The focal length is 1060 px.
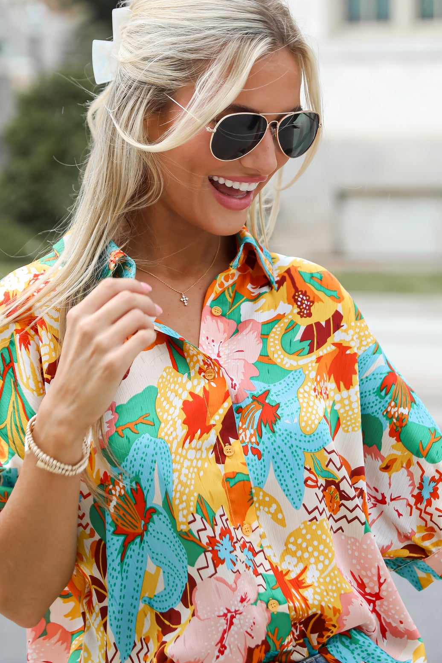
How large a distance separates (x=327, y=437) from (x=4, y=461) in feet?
1.51

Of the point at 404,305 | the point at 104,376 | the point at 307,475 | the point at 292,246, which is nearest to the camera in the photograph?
the point at 104,376

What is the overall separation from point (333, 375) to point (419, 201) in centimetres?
1419

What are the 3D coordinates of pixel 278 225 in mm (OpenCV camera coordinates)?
(863, -1575, 15847)

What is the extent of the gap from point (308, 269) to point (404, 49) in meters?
14.3

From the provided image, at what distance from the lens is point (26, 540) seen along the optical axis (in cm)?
134

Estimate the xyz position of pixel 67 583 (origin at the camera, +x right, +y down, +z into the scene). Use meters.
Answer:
(-0.21, 0.34, 1.45)

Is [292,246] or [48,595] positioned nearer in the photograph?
[48,595]

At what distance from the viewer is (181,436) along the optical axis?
1.47 metres

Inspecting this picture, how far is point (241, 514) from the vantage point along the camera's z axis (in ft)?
4.86

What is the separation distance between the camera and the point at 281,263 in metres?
1.68

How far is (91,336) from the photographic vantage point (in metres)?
1.27

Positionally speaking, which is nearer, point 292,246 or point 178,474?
point 178,474

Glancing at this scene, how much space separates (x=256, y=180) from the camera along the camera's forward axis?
156 centimetres

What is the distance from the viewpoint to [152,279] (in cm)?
162

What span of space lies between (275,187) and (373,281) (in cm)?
1138

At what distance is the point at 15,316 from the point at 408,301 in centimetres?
1065

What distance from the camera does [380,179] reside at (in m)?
15.4

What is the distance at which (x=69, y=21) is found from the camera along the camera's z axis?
4798 cm

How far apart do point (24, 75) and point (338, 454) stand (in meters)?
56.8

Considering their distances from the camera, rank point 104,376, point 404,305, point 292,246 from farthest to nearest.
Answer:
1. point 292,246
2. point 404,305
3. point 104,376

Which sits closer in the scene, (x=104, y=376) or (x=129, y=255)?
(x=104, y=376)

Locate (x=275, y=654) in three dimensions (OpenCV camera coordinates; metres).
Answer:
(0.08, 0.45, 1.47)
